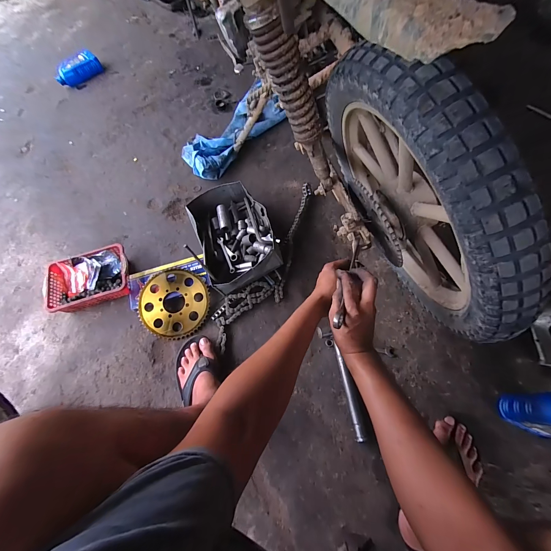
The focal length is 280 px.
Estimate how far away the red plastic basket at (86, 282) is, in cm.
83.0
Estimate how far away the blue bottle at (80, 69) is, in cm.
129.1
